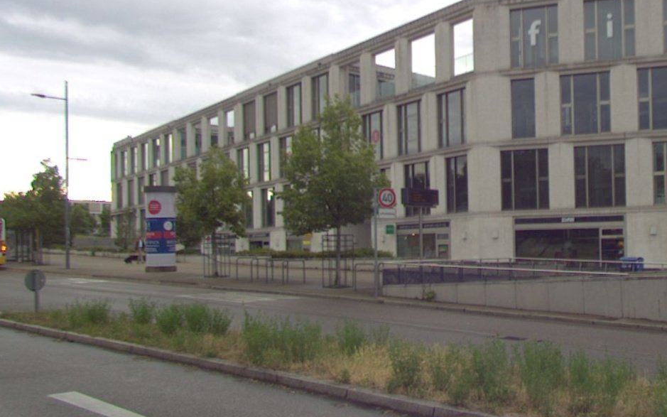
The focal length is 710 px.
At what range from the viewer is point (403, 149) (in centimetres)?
4743

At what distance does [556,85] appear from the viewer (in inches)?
1503

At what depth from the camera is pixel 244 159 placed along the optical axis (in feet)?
225

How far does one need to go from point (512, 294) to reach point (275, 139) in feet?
151

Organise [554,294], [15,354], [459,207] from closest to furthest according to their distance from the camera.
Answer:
[15,354], [554,294], [459,207]

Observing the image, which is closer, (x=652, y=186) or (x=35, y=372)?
(x=35, y=372)

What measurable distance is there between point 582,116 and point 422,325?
34.5 meters

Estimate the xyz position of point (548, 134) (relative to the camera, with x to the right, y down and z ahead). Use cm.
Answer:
(1195, -402, 3813)

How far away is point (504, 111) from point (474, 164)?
341cm

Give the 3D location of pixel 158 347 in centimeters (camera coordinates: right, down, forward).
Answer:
(-232, 184, 1013)

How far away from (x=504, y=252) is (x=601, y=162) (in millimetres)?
7224

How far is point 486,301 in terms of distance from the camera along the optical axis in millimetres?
18019

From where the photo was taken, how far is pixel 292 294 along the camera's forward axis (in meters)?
23.5

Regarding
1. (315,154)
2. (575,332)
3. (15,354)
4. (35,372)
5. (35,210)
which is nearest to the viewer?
(35,372)

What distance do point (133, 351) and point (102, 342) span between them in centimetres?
109

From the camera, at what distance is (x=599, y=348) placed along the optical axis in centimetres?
1154

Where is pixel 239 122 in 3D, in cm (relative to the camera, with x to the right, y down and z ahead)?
(-829, -766, 6807)

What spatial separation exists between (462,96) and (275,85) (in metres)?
24.0

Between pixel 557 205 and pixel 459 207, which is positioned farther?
pixel 459 207

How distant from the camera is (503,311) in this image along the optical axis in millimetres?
17236

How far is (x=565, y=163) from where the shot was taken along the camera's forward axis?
37.7m

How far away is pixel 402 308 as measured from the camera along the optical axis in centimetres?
1931
